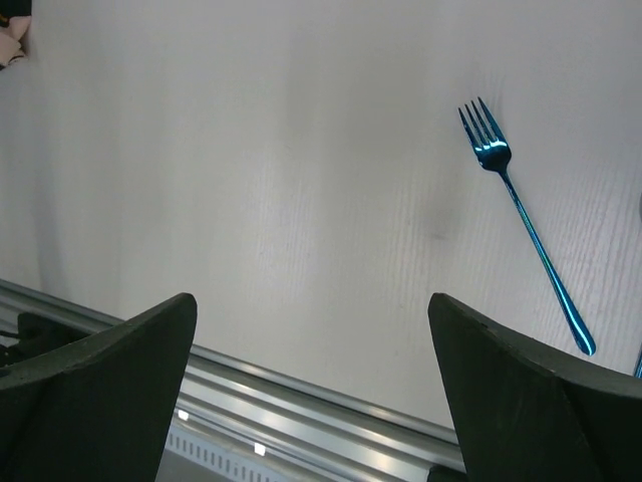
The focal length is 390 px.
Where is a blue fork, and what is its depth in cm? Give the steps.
Position in the image: (522, 216)
Edges: (470, 102), (581, 350)
Size in pixels = √((581 − 470)² + (350 − 102)²) = 272 px
Real size ≈ 21.1 cm
Distance = focal length × real size / size in pixels = 390 × 21.1 / 272 = 30.3 cm
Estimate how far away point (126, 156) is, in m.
0.457
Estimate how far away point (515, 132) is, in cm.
29.7
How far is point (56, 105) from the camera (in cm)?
49.2
